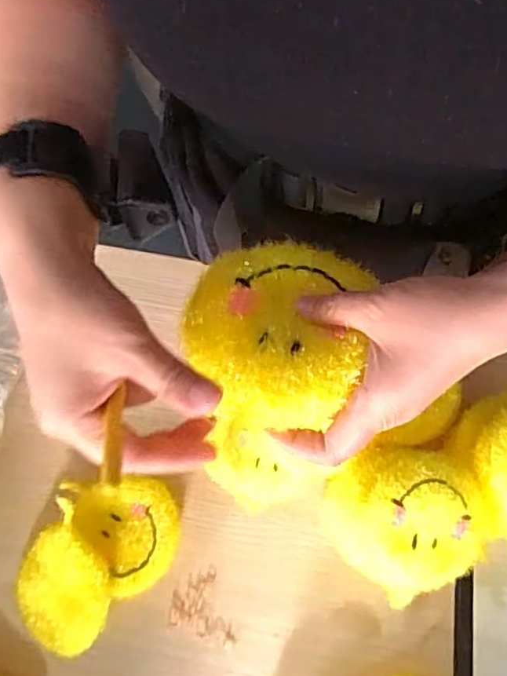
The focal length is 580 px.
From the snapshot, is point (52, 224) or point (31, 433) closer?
point (52, 224)

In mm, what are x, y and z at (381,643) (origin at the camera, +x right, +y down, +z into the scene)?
(138, 304, 636)

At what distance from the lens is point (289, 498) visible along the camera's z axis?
25.13 inches

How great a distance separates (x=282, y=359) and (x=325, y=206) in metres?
0.11

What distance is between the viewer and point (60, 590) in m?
0.63

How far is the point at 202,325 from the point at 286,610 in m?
0.44

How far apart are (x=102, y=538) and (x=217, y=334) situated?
0.41m

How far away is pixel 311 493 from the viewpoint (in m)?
0.64

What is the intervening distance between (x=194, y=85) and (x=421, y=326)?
0.17 m

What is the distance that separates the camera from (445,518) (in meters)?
0.53

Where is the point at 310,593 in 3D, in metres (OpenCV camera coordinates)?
(0.067, 0.258, 0.654)

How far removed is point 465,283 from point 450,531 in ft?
1.06

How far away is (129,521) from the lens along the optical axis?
2.169 ft

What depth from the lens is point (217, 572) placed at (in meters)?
0.67

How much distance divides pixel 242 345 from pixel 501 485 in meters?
0.33

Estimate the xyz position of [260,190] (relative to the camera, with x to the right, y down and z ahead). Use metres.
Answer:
(0.006, -0.098, 0.363)

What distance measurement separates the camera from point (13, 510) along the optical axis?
730 mm

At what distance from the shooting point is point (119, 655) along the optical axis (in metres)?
0.69

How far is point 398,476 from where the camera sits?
523mm
